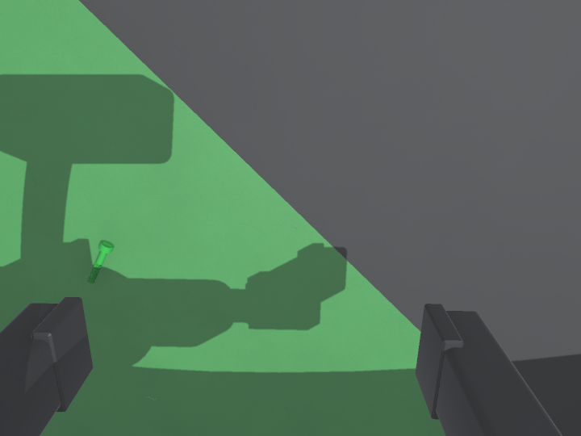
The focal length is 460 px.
straight-line distance the spot at pixel (186,272) to the bolt seen at (104,251): 3 centimetres
the bolt seen at (104,251) z distance from camera: 19 centimetres
the spot at pixel (89,290) depth: 20 centimetres
distance camera to the spot at pixel (372,156): 18 centimetres
depth reading for the spot at pixel (186,272): 20 centimetres
camera range to the spot at pixel (466,167): 18 centimetres
sensor-to-spot at pixel (569,178) distance: 18 centimetres
